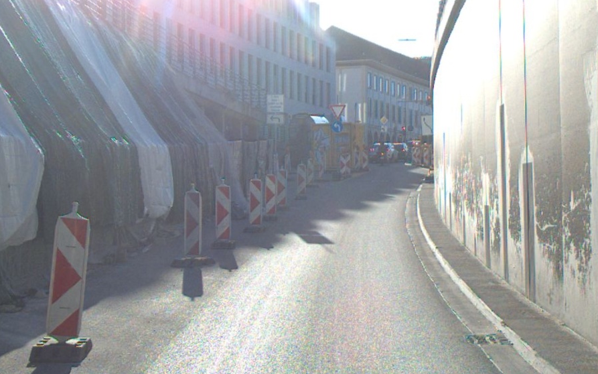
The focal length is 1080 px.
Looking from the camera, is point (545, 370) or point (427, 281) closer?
point (545, 370)

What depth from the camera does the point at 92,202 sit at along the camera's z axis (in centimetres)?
1586

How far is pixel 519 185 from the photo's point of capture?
1385 cm

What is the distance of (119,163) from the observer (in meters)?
18.9

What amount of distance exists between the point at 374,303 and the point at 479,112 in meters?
5.47

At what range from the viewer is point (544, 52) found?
11958 mm

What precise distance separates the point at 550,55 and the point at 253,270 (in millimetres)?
7147

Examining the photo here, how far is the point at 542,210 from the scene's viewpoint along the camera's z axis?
12.3m

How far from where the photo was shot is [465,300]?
13828 millimetres

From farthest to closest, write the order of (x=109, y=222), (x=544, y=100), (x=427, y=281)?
(x=109, y=222) → (x=427, y=281) → (x=544, y=100)

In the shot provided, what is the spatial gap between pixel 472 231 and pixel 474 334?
891 cm

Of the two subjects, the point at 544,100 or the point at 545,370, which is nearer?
the point at 545,370

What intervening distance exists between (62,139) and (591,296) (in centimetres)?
813

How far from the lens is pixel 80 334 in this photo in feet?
31.6

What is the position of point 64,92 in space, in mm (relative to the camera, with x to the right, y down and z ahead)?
(-3770, -1458, 17501)

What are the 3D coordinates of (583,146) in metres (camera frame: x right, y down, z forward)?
(2.66, -0.36, 10.05)

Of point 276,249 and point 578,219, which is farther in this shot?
point 276,249

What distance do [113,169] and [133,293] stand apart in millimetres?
3818

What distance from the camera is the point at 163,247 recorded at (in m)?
21.6

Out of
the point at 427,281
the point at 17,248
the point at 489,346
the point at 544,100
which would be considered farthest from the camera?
the point at 427,281

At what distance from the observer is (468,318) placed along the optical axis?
12098 mm

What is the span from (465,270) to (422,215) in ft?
44.2

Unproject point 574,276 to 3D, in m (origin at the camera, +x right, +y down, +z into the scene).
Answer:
(2.72, 0.84, 10.62)
